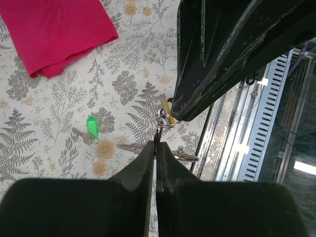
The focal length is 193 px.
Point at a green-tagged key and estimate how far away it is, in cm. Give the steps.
Location: (91, 126)
Endpoints: (91, 115), (93, 137)
Size in the image = √((93 − 91)² + (137 − 115)²) = 22 px
Real size ≈ 4.6 cm
Depth = focal length × real size / size in the image = 193 × 4.6 / 22 = 40.4 cm
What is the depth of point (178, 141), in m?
0.40
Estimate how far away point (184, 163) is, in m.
0.39
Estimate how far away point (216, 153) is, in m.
0.39
